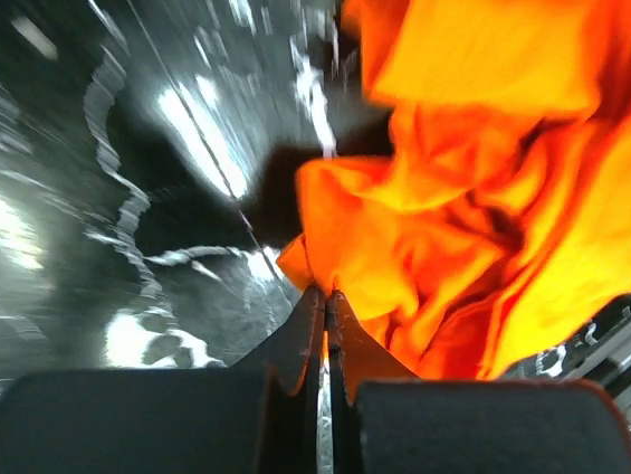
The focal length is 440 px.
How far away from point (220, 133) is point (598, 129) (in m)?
0.150

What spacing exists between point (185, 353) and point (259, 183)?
7.3 cm

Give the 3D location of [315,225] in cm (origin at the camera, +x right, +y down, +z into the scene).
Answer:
(0.0, -0.4, 16.7)

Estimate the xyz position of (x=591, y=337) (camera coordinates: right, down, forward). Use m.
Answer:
(0.193, 0.070, 0.292)

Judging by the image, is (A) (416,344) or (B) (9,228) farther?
(A) (416,344)

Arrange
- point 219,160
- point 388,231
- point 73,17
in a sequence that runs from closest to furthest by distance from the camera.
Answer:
point 73,17 < point 219,160 < point 388,231

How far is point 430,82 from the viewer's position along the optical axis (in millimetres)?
141

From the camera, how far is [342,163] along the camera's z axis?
6.50 inches

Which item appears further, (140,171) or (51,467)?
(140,171)

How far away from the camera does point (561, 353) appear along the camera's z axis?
0.283m

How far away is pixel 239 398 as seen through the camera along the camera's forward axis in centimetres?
3.3

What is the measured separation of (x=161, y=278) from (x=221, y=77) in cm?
7.4

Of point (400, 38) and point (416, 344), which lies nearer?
point (400, 38)

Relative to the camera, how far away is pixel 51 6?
0.126m

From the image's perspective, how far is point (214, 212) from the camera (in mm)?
162

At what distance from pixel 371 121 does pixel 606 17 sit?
0.310 ft

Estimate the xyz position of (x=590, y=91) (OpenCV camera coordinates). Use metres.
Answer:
(0.106, -0.056, 0.163)

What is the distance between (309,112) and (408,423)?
0.147m

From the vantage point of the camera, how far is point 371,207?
173 millimetres

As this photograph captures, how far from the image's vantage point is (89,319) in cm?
15.5

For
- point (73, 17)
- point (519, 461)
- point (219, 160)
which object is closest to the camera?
point (519, 461)

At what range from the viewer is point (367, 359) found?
0.283ft
